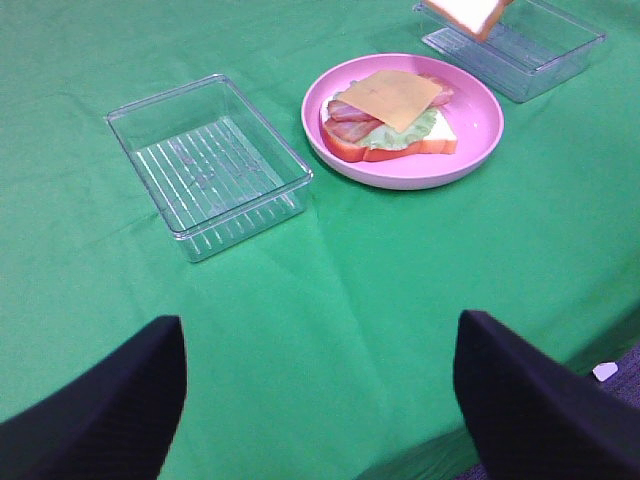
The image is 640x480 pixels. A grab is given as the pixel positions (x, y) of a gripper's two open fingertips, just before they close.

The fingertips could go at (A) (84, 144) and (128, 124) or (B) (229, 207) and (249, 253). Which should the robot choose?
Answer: B

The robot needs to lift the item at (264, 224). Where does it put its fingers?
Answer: [[245, 152], [284, 133]]

